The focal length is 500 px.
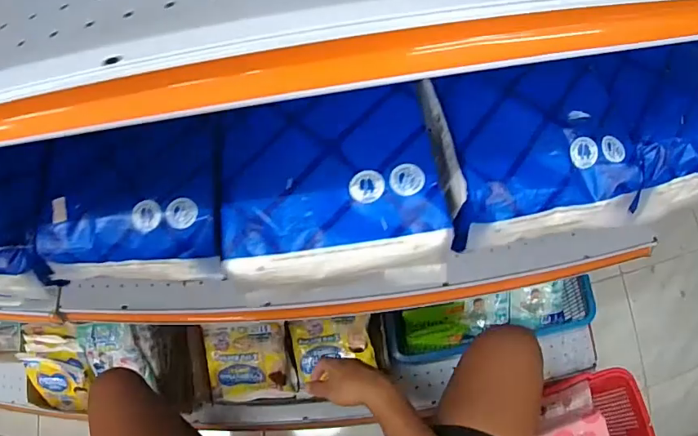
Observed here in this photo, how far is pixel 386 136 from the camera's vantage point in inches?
14.31

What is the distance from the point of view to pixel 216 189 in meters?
0.357

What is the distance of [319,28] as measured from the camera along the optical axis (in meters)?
0.220

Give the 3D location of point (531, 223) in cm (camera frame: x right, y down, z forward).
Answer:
(13.5, 0.8, 35.4)

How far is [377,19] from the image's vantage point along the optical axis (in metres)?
0.220

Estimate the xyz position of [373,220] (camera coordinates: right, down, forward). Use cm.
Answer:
(1.7, 0.2, 34.9)

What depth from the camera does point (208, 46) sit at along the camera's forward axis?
0.721 ft

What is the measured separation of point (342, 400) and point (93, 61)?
482 millimetres

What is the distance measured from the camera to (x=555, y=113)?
0.362m

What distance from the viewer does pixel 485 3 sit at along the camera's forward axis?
0.220 m

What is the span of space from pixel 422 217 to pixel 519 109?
0.114 meters

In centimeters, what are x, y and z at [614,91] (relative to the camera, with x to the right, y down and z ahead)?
(23.0, -9.6, 37.5)

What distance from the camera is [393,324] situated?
2.811 feet

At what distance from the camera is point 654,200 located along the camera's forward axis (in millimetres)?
376
